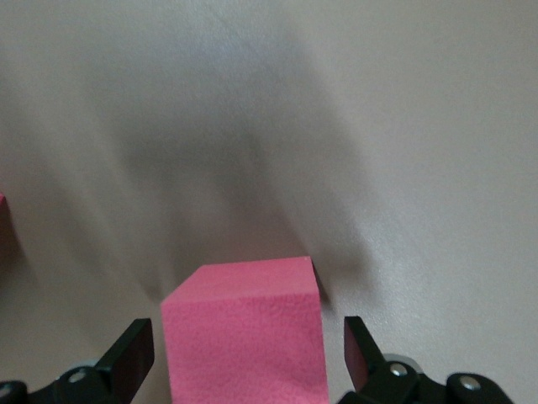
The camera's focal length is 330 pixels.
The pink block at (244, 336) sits 4.7 inches from the camera.
